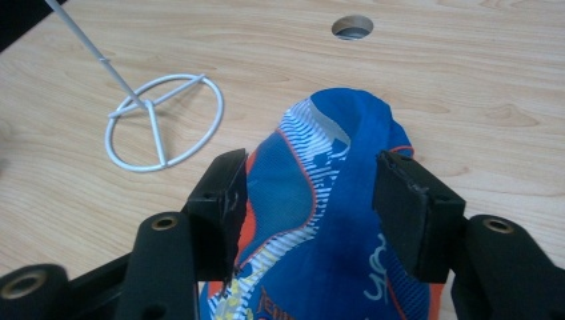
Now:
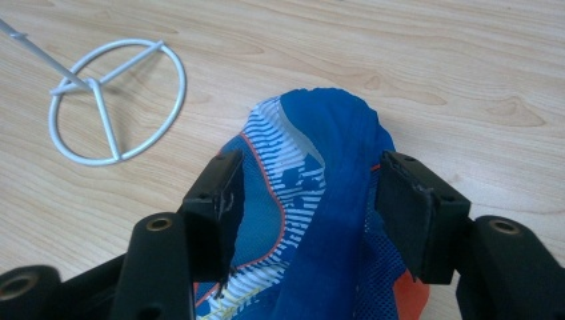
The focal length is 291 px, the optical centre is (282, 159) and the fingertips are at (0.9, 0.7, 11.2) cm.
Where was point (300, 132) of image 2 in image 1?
[329, 119]
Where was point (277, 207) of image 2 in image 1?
[309, 187]
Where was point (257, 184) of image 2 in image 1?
[292, 168]
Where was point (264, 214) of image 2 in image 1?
[297, 194]
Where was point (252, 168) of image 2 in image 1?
[287, 156]
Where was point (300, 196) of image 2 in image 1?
[329, 176]
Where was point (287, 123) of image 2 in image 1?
[317, 114]
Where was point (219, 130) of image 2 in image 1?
[252, 139]
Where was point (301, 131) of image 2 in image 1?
[331, 118]
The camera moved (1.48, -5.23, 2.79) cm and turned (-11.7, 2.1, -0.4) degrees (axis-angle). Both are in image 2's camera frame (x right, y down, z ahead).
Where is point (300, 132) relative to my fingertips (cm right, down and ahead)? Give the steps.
Same point in image 1: (329, 119)
Lens distortion: small
Without the rotation = (329, 119) rotated by (11.7, -2.1, 0.4) degrees = (321, 57)
Disparity in y = 57 - 132 = -75 px
Pixels from centre = 57 - 159 = -102 px
Depth = (focal length × move down - pixels from centre × move ahead) / disparity = (291 × (-5.23) - (-102) × 2.79) / (-75) = (-1521.93 - (-284.58)) / (-75) = -1237.35 / (-75) = 16.5 cm
Right of the camera = (x - centre x) × depth / focal length = (300 - 282) × 16.5 / 291 = 1.0 cm
Down from the camera = (y - centre y) × depth / focal length = (132 - 159) × 16.5 / 291 = -1.5 cm
Offset = (right, down, depth) - fingertips = (1.0, -1.5, 16.5) - (0.9, 0.7, 11.2) = (0.1, -2.2, 5.3) cm
Between the fingers? no
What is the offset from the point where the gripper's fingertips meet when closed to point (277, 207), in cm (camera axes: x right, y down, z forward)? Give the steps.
Same point in image 1: (309, 187)
Lens distortion: small
Without the rotation = (309, 187) rotated by (11.7, -2.1, 0.4) degrees = (298, 128)
Disparity in y = 128 - 207 = -79 px
Pixels from centre = 128 - 159 = -31 px
Depth = (focal length × move down - pixels from centre × move ahead) / disparity = (291 × (-5.23) - (-31) × 2.79) / (-79) = (-1521.93 - (-86.49)) / (-79) = -1435.44 / (-79) = 18.2 cm
Right of the camera = (x - centre x) × depth / focal length = (277 - 282) × 18.2 / 291 = -0.3 cm
Down from the camera = (y - centre y) × depth / focal length = (207 - 159) × 18.2 / 291 = 3.0 cm
Offset = (right, down, depth) - fingertips = (-0.3, 3.0, 18.2) - (0.9, 0.7, 11.2) = (-1.2, 2.3, 7.0) cm
Between the fingers? no
